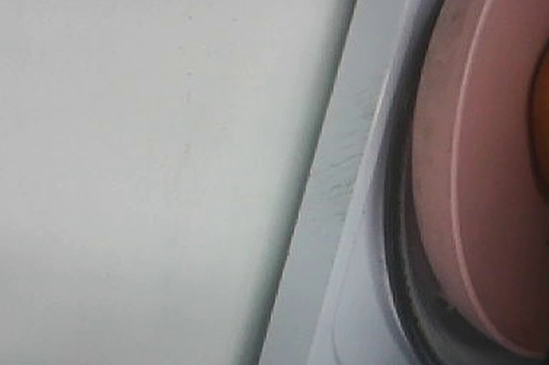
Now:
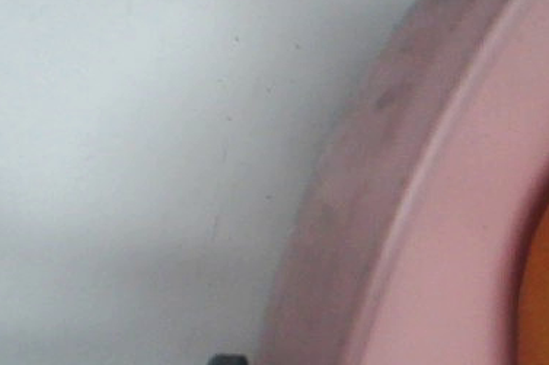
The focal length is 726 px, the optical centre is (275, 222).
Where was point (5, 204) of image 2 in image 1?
[39, 130]
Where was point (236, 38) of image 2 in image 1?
[192, 20]
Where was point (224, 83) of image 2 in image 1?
[184, 51]
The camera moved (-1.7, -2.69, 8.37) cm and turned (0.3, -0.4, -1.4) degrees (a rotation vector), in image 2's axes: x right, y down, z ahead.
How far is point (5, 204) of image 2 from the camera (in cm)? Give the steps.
In image 1: (39, 130)
Lens distortion: small
With the camera's turn undone = (39, 130) rotated by (-0.3, 0.4, 1.4) degrees = (47, 128)
Shift in y = 128 - 204 = -76 px
Pixels from centre = 128 - 222 = -94 px
Depth = (focal length * move down - pixels from centre * move ahead) / shift = (726 * (-2.69) - (-94) * 8.37) / (-76) = (-1952.94 - (-786.78)) / (-76) = -1166.16 / (-76) = 15.3 cm
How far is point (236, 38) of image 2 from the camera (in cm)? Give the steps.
In image 1: (192, 20)
Lens distortion: small
With the camera's turn undone = (192, 20) rotated by (-0.3, 0.4, 1.4) degrees = (202, 22)
Shift in x = 202 - 236 = -34 px
Pixels from centre = 202 - 275 = -73 px
Depth = (focal length * move right - pixels from centre * move ahead) / shift = (726 * (-1.7) - (-73) * 8.37) / (-34) = (-1234.2 - (-611.01)) / (-34) = -623.19 / (-34) = 18.3 cm
